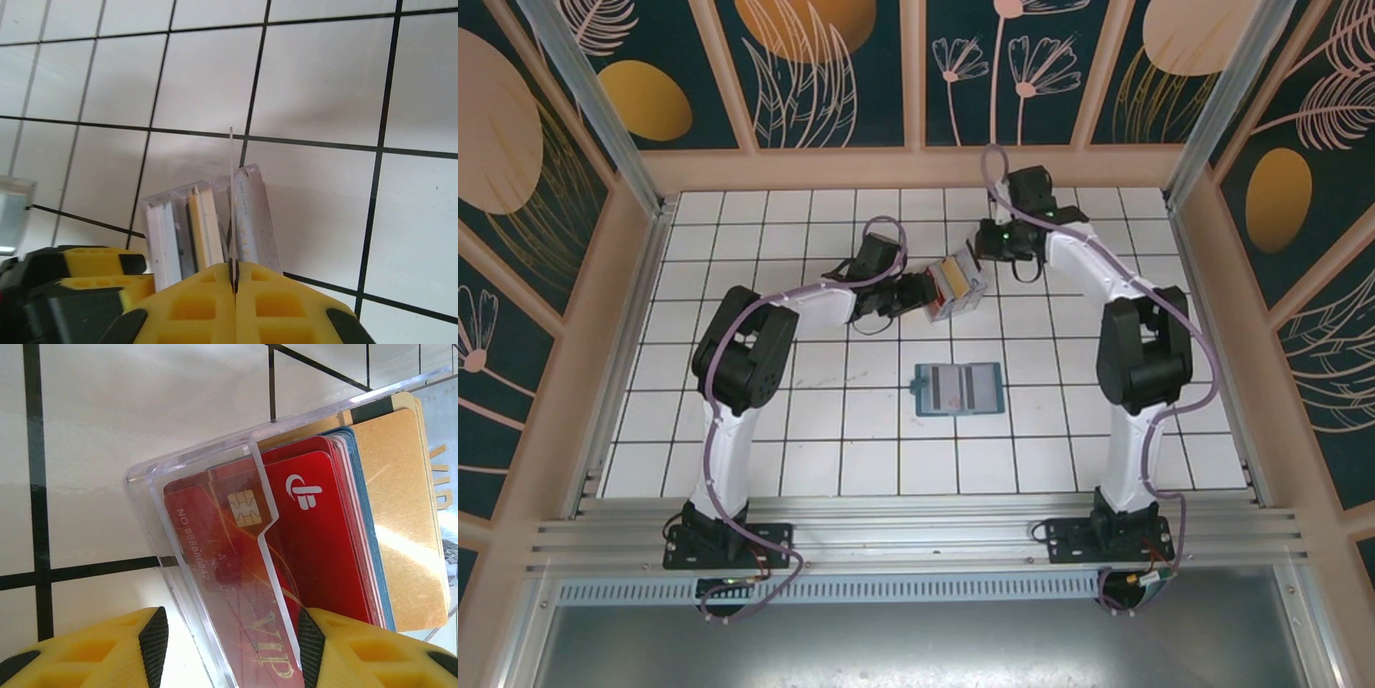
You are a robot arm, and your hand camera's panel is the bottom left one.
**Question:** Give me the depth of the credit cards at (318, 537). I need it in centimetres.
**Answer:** About 7.9 cm

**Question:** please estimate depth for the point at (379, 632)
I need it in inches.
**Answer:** About 2.8 in

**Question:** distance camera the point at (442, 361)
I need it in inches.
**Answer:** About 11.6 in

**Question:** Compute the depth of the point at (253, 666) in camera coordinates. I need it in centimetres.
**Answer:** About 9.8 cm

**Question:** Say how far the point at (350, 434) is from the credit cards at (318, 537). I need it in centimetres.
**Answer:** About 3.1 cm

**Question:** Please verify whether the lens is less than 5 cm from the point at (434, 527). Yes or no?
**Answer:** No

